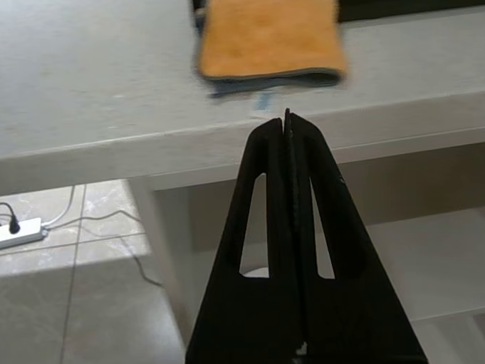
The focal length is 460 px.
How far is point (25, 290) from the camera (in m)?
1.207
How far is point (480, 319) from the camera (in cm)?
92.4
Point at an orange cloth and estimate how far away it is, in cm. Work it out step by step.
Pixel: (271, 36)
Edge pixels: (205, 27), (336, 25)
Size in pixels = sqrt((336 - 205)^2 + (27 - 25)^2) = 131 px
Actual size ≈ 11.4 cm
Distance from the camera = focal length * actual size / size in pixels = 460 * 11.4 / 131 = 40.0 cm
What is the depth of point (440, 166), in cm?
80.0
